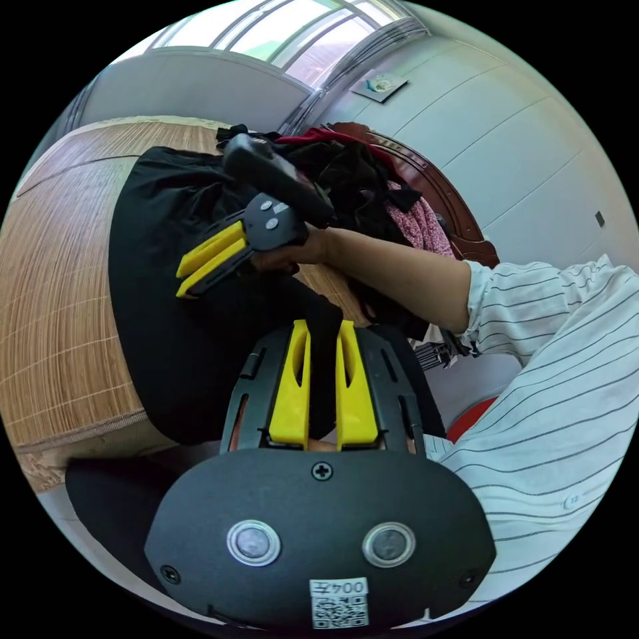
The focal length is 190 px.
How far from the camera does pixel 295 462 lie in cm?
4.9

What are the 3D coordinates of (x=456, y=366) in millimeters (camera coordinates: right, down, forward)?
(1309, 409, 1546)

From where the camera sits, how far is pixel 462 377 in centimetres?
152.1

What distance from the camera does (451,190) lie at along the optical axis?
112.8 cm

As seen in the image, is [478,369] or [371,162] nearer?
[371,162]

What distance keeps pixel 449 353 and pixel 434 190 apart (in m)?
1.382

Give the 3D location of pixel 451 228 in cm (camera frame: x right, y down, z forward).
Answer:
(107.7, -80.8, 124.0)

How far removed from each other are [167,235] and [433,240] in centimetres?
113.7

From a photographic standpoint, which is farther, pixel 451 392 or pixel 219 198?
pixel 451 392

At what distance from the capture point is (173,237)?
0.297 meters

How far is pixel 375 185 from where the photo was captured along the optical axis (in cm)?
70.2

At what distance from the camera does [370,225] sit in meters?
0.567

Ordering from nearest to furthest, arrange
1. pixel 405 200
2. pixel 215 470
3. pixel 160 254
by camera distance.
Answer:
pixel 215 470 → pixel 160 254 → pixel 405 200

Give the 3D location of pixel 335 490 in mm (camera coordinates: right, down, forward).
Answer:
(4, 48, 42)

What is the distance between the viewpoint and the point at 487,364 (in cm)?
135.5

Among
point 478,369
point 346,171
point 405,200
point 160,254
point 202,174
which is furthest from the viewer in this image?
point 478,369

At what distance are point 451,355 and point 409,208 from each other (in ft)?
3.190

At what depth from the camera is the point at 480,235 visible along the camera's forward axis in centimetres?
110.3

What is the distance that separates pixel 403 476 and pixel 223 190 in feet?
2.165

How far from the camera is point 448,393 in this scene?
5.359 feet

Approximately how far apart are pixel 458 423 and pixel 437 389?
429mm

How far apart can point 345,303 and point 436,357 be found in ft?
3.436

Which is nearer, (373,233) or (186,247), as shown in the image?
(186,247)
